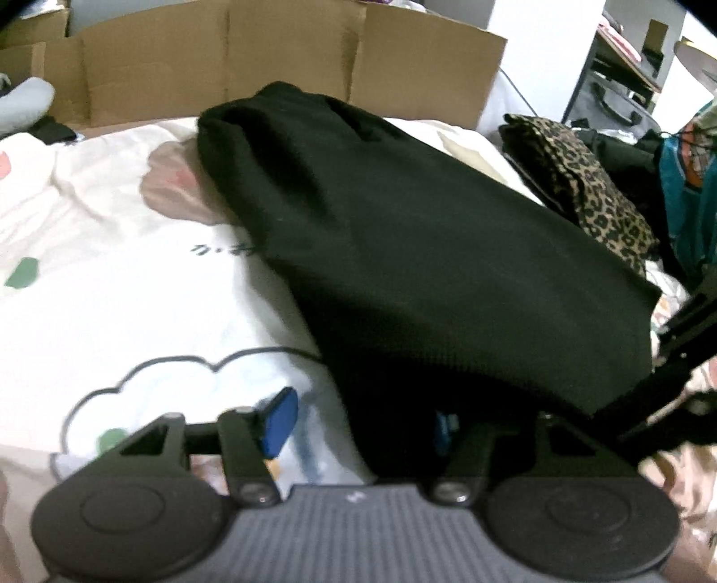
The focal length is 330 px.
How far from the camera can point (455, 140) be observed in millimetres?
419

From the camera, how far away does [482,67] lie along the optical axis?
403 mm

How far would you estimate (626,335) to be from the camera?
0.768 feet

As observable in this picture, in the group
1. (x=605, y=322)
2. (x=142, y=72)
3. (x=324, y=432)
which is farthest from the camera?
(x=142, y=72)

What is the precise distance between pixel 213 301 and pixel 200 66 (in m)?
0.479

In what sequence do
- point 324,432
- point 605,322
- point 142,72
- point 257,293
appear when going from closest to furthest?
point 324,432, point 257,293, point 605,322, point 142,72

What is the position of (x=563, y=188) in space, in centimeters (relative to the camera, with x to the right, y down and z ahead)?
(27.9, -16.9, 35.2)

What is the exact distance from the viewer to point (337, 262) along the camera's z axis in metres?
0.205

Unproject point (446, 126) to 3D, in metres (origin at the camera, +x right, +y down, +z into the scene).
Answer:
(0.144, -0.296, 0.444)

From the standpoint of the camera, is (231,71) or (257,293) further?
(231,71)

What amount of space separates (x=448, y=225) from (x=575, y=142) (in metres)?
0.399

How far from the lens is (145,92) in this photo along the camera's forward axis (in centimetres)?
39.9

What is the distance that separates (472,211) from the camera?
0.308 m

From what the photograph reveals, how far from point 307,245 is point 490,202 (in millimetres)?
217

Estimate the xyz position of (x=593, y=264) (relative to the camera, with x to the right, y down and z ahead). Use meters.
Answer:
(0.256, -0.054, 0.281)

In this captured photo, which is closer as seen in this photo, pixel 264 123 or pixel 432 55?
pixel 264 123

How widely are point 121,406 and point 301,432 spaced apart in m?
0.100

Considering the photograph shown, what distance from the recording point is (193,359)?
168mm

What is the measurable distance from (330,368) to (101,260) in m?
0.198

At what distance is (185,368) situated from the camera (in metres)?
0.163

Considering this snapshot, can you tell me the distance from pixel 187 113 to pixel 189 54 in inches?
4.49

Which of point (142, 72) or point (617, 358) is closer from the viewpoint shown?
point (617, 358)

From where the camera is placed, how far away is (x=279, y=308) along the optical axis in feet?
0.663
